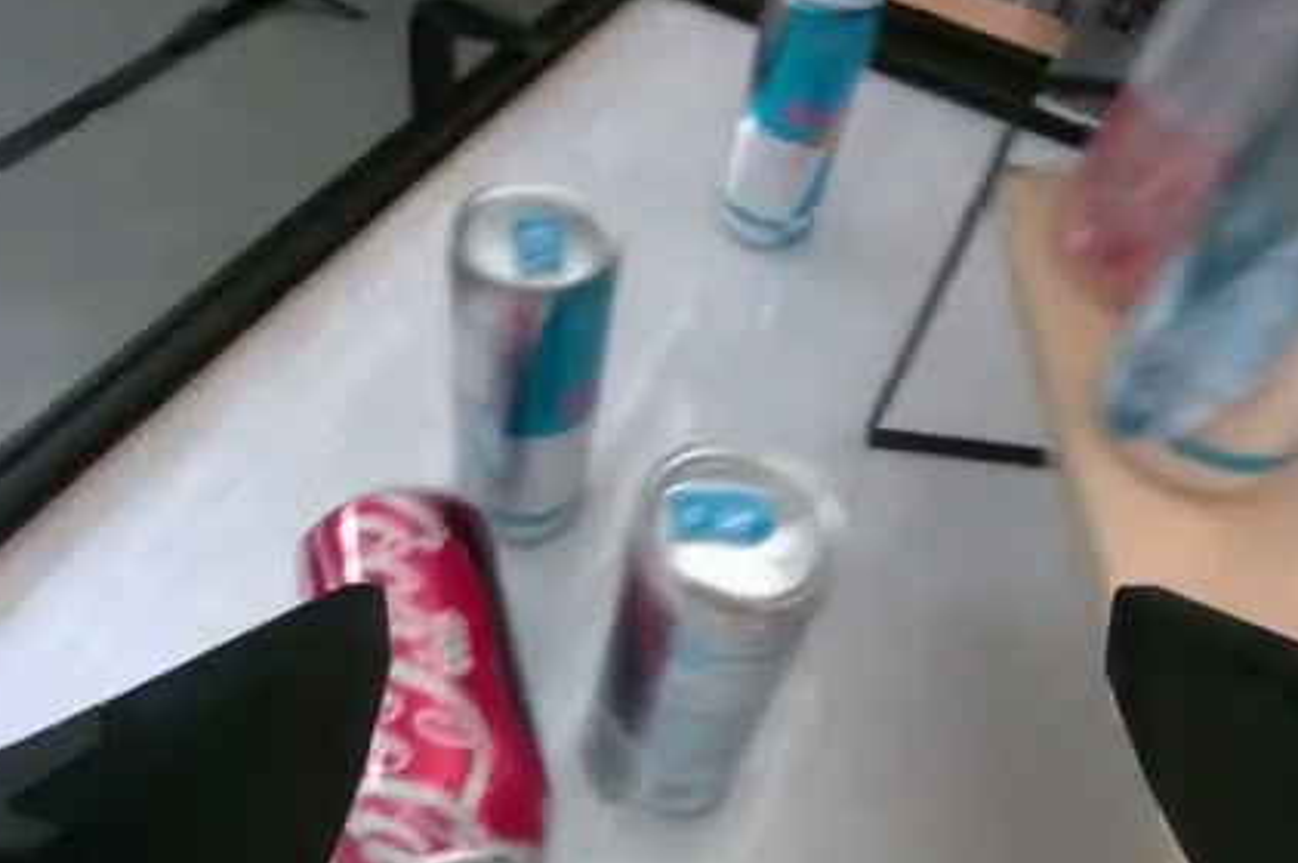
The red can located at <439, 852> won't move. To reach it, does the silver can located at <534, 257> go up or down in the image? down
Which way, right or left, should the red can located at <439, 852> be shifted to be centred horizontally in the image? right
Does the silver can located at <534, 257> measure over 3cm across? yes
